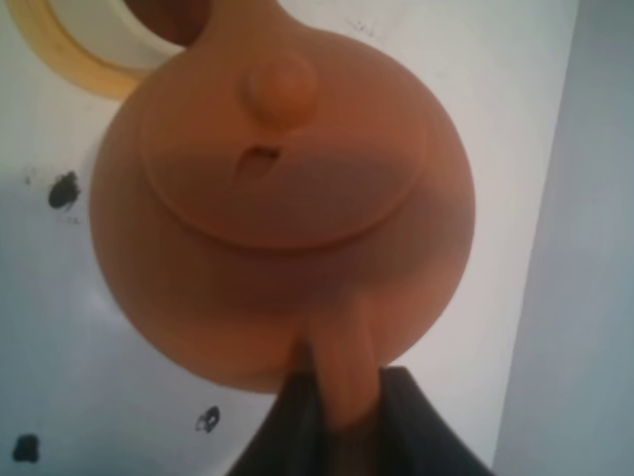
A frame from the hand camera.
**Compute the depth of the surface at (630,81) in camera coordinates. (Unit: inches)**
Its depth is about 18 inches.

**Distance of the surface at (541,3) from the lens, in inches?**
16 inches.

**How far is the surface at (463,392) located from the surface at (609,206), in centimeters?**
About 17 centimeters apart.

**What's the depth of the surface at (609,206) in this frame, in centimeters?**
Roughly 45 centimeters from the viewpoint.

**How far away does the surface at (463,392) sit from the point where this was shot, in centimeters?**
Close to 41 centimeters.

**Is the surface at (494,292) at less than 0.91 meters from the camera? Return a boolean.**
True

